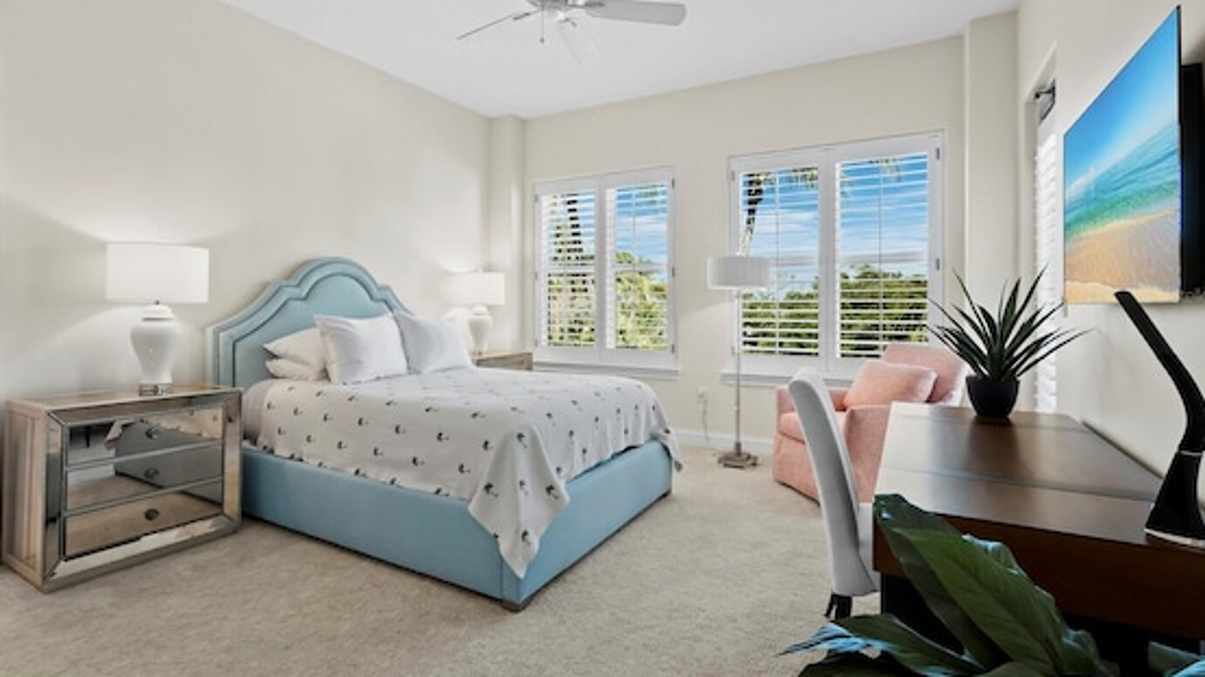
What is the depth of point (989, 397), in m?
2.35
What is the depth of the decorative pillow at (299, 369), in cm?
370.9
